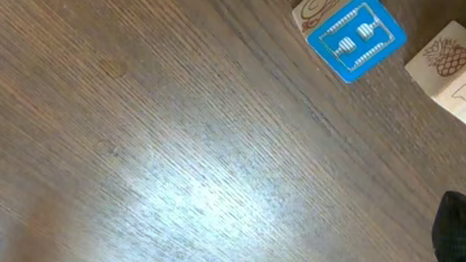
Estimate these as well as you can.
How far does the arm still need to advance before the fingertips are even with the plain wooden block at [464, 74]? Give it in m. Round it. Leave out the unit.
0.09
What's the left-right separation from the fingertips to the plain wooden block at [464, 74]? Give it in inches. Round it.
4 to the right
